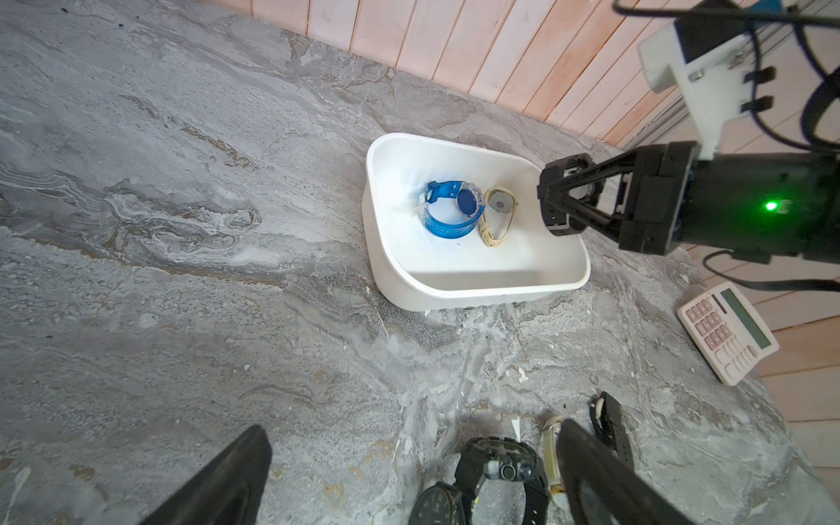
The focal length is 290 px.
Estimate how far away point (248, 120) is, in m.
0.300
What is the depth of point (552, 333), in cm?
33.9
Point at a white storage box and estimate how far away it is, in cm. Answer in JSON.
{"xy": [433, 272], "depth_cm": 30.2}
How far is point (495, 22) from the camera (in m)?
0.450
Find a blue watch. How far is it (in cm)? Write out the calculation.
Pixel: (459, 190)
Edges: (453, 180), (453, 238)
Span in the image = 238 - 180 = 58 px
Actual span: about 6.8 cm
Depth = focal length * actual span / span in the image = 290 * 6.8 / 58 = 34.0 cm
